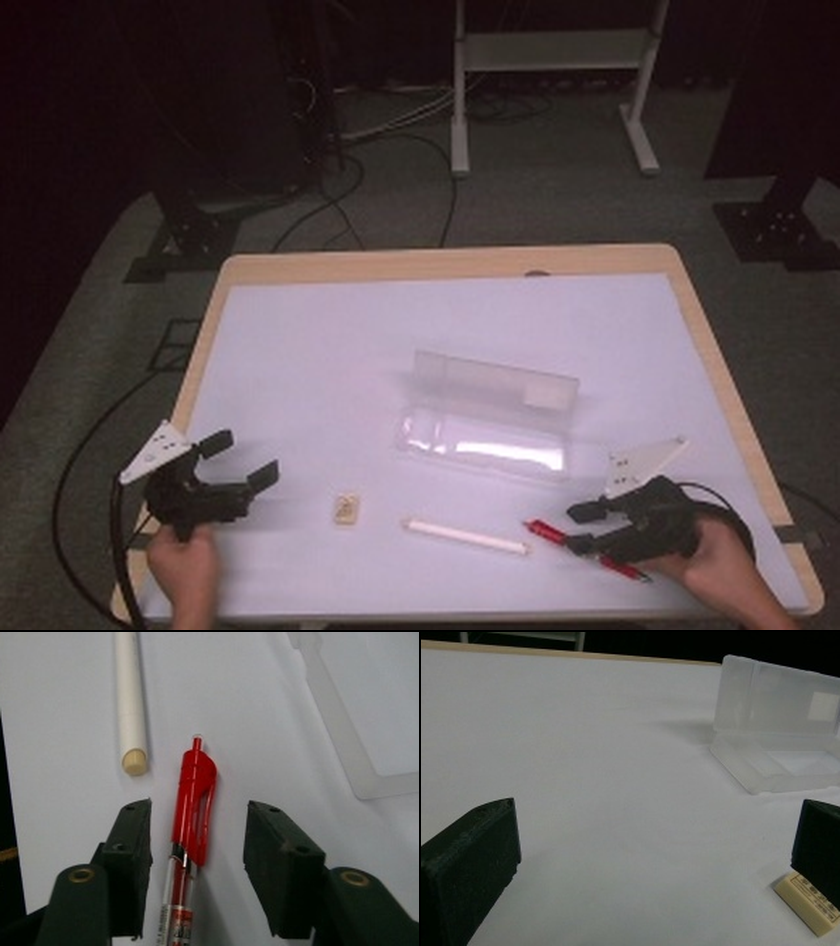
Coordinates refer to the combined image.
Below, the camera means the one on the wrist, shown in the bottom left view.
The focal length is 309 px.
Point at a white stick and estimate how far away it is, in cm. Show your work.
Pixel: (129, 702)
Edges: (116, 704), (144, 703)
Apparent size = √((144 − 116)² + (704 − 703)²) = 28 px
True size ≈ 1.4 cm
Distance from the camera = focal length × true size / apparent size = 309 × 1.4 / 28 = 15.4 cm
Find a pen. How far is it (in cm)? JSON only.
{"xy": [189, 844], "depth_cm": 12.4}
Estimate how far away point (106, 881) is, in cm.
6.6
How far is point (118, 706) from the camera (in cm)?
15.9
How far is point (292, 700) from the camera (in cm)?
15.4
